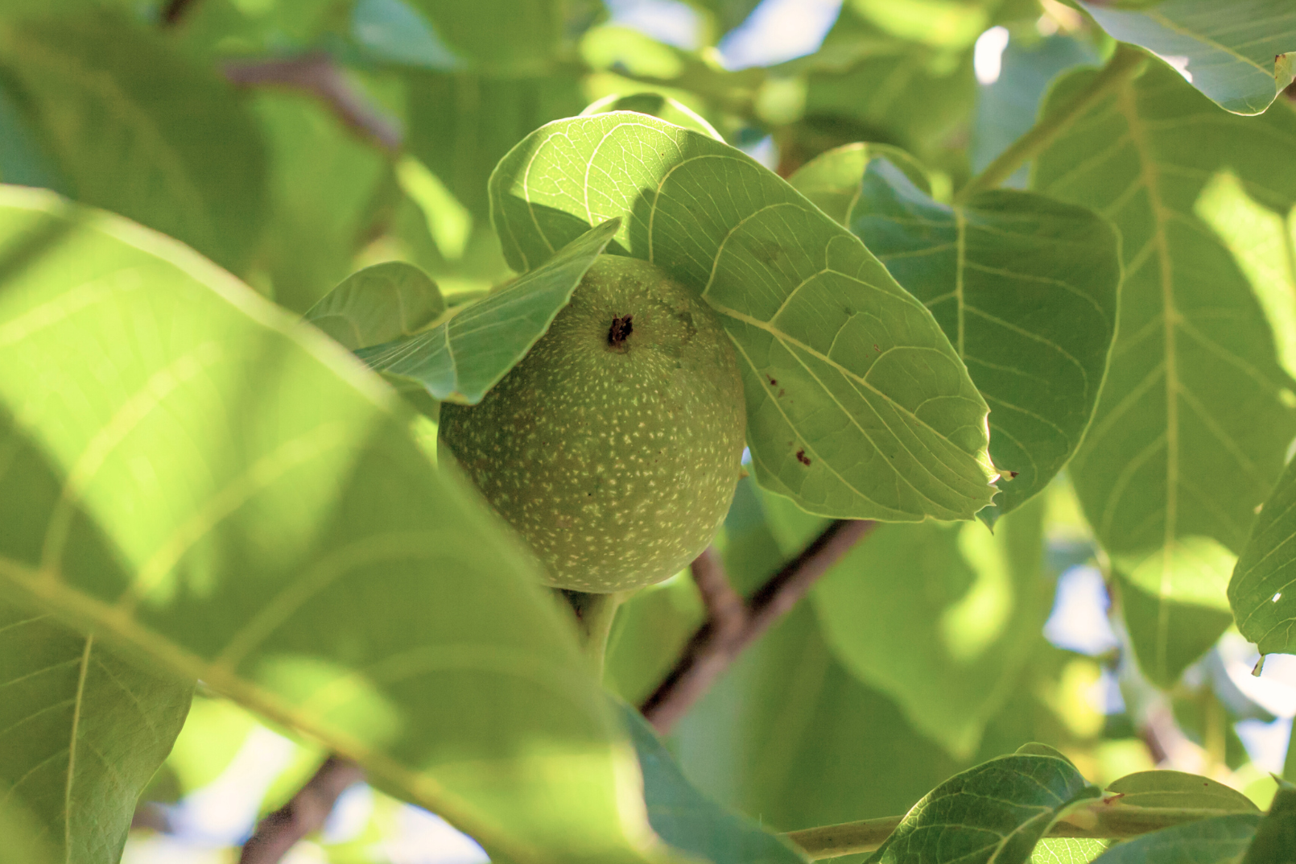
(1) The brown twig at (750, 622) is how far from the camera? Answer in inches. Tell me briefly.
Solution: Somewhere near 12.1 inches.
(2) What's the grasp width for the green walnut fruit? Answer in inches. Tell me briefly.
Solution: About 1.6 inches, judging by the image.
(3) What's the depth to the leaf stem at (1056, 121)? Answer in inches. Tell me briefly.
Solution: 10.6 inches or so.
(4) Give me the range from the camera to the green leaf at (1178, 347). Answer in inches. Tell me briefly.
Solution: About 11.1 inches.
